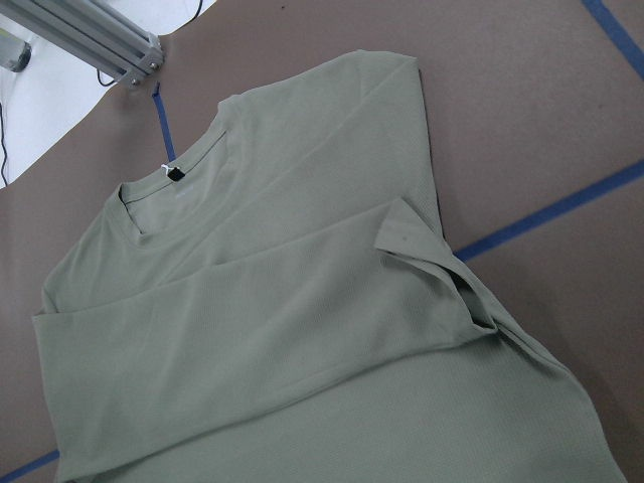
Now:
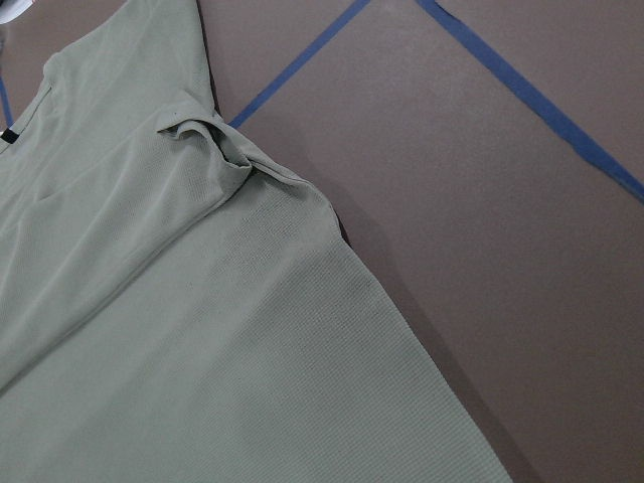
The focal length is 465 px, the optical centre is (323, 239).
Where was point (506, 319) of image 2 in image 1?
out of view
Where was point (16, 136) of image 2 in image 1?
[182, 175]
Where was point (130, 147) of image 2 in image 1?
[328, 240]
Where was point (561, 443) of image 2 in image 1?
out of view
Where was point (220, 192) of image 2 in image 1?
[450, 340]
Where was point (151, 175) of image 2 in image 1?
[356, 283]
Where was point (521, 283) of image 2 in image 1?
out of view
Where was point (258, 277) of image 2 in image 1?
[487, 446]
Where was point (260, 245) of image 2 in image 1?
[491, 411]
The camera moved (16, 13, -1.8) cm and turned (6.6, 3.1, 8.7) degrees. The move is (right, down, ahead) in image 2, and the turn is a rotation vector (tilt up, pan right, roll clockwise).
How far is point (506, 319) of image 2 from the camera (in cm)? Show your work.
In image 1: out of view, so can't triangulate
Depth ≈ 23.8 cm
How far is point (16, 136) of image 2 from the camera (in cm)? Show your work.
In image 1: (182, 175)
Lens distortion: small
Without the rotation = (182, 175) rotated by (-6.6, -3.1, -8.7) degrees = (151, 252)
Parallax in x = 151 − 16 = 135 px
Pixels from centre = 151 − 323 = -172 px
Depth = (focal length × move right − pixels from centre × move ahead) ÷ parallax = (465 × 16 − (-172) × (-1.8)) ÷ 135 = (7440 − 309.6) ÷ 135 = 7130.4 ÷ 135 = 52.8 cm
